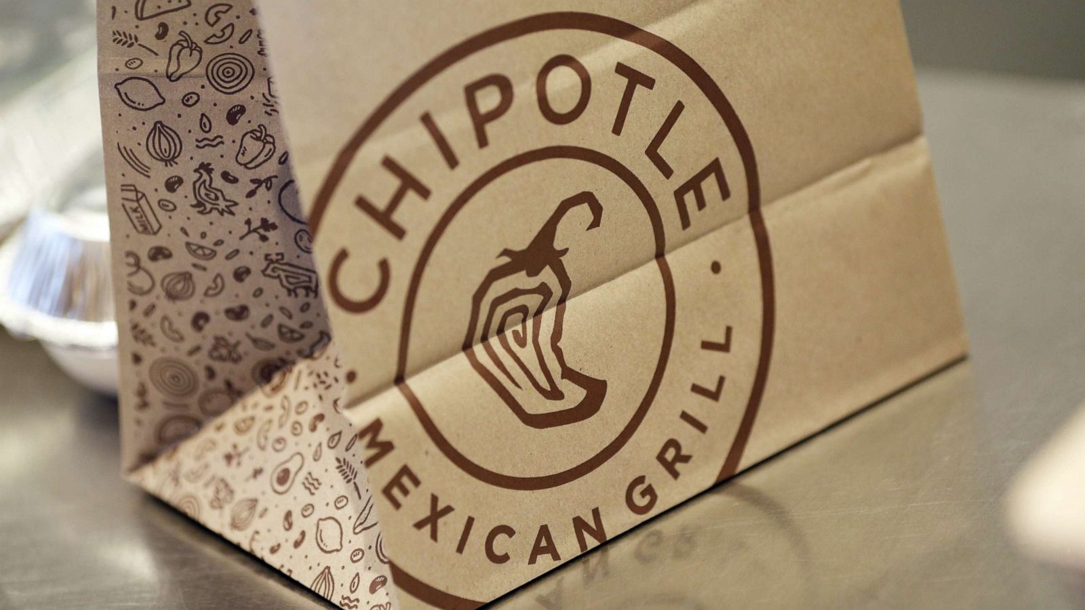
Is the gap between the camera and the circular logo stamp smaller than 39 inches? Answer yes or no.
yes
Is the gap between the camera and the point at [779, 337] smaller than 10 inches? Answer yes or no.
no
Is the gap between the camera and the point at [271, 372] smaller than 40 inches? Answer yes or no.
yes
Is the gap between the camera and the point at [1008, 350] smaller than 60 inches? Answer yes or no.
yes
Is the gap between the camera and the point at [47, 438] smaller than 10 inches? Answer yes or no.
no
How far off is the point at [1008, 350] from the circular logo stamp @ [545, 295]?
roughly 8.7 inches
